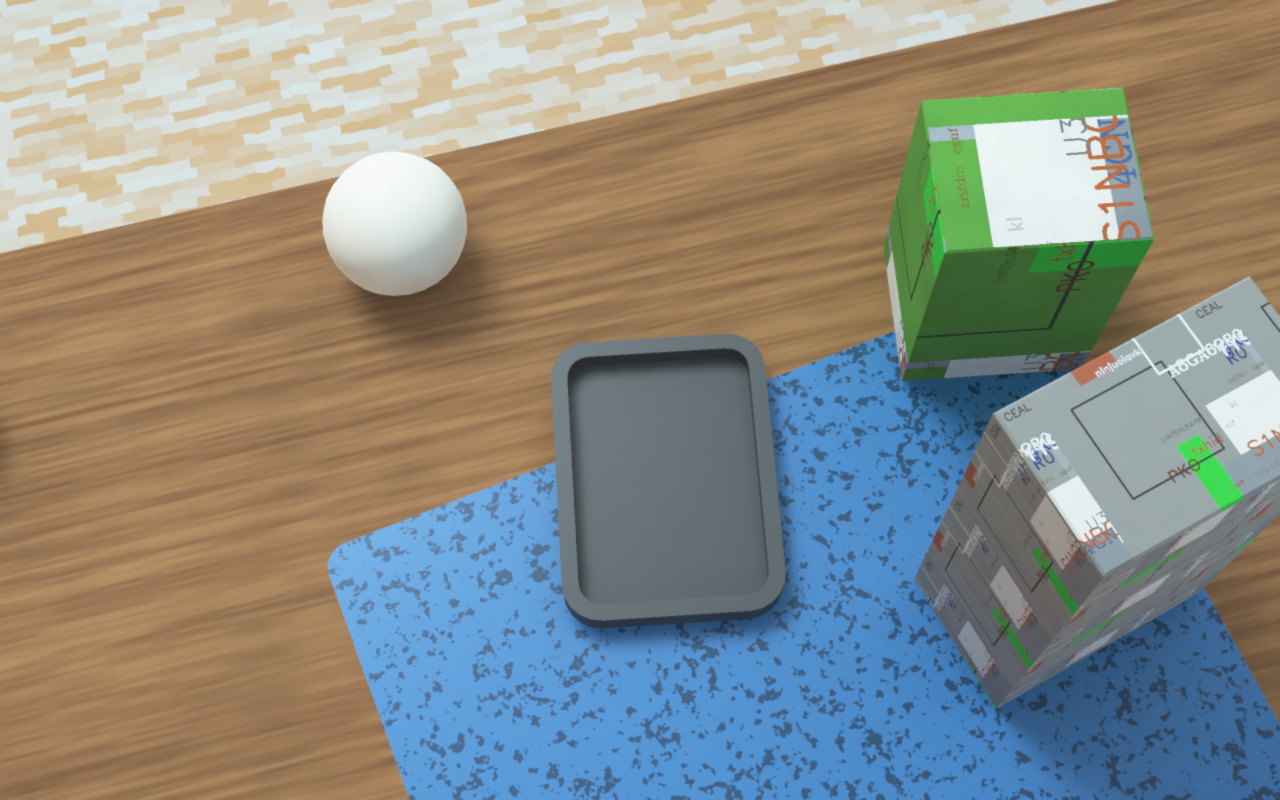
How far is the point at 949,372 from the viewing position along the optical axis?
0.703 meters

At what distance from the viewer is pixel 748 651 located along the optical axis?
0.667 meters

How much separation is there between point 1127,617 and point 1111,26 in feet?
0.932

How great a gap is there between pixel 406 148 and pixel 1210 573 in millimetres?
1128

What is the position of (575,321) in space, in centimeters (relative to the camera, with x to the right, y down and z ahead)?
(-2.6, -3.2, 72.0)

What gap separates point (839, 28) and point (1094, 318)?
1072mm

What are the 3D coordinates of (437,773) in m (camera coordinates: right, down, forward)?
(-0.074, 0.137, 0.651)

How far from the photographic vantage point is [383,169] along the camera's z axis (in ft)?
2.244

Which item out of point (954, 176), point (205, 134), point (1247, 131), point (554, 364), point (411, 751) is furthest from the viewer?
point (205, 134)

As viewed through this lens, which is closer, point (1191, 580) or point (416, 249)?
point (1191, 580)

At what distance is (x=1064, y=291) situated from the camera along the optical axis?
2.099ft

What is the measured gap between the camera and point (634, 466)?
2.272 ft

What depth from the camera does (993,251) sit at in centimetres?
60.6

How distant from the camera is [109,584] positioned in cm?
67.9

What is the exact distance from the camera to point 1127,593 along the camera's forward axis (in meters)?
0.560

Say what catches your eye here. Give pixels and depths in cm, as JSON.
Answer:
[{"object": "box", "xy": [1111, 494], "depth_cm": 50.9}]

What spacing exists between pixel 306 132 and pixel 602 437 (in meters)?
1.029

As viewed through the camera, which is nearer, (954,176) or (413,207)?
(954,176)
